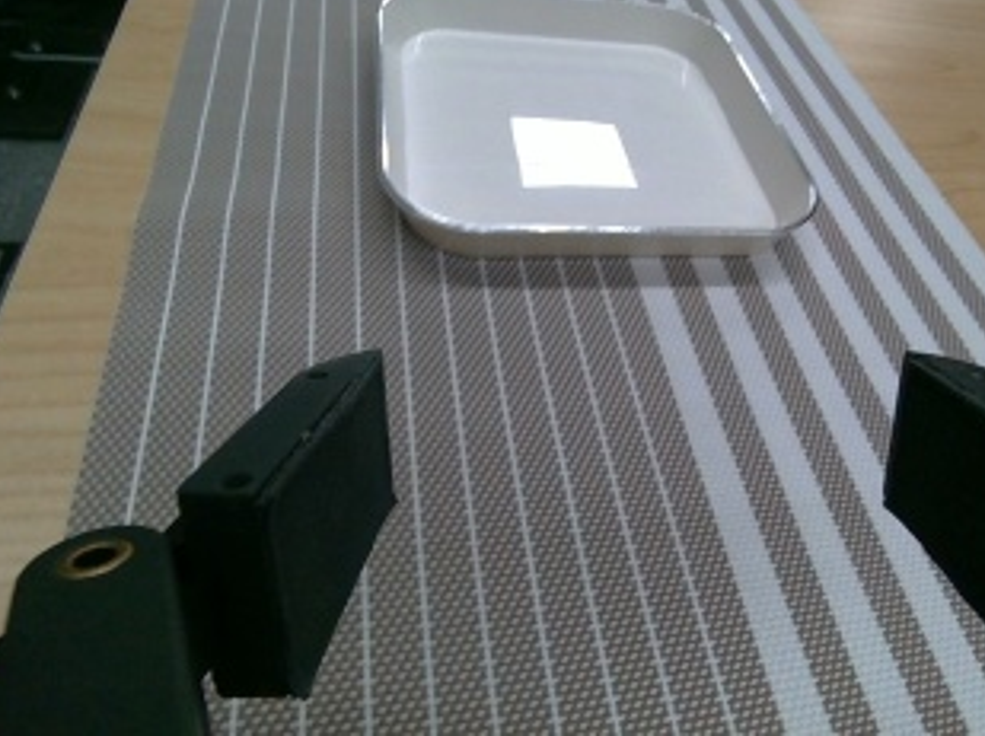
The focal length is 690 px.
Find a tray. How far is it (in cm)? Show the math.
Position in the image: (588, 138)
Edges: (380, 119), (773, 119)
Apparent size = 773 - 380 = 393 px
True size ≈ 15.8 cm
Depth = focal length · true size / apparent size = 690 · 15.8 / 393 = 27.7 cm
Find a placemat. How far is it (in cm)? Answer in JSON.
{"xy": [648, 571], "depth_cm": 17.0}
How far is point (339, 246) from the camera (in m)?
0.214
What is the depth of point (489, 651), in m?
0.152
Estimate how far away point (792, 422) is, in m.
0.206
